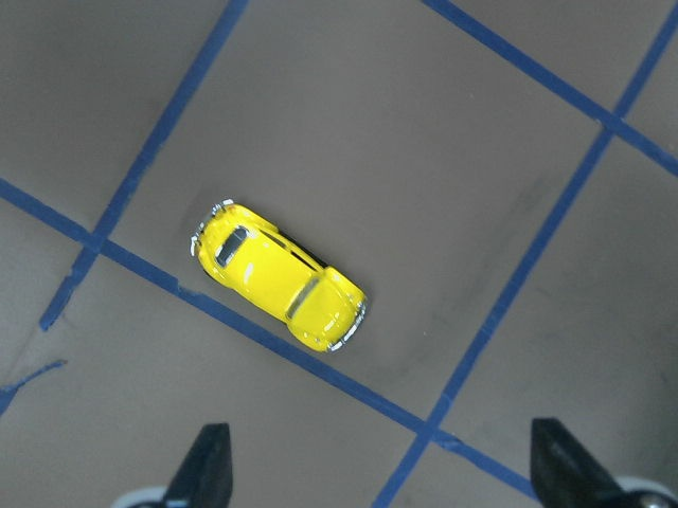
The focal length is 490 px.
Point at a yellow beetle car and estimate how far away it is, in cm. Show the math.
Pixel: (238, 248)
Opposite edges: (257, 305), (299, 246)
Apparent size = √((299 - 257)² + (305 - 246)²) = 72 px
True size ≈ 4.3 cm
Depth = focal length · true size / apparent size = 490 · 4.3 / 72 = 29.3 cm
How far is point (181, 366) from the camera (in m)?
0.316
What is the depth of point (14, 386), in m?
0.308
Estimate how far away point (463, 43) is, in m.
0.314
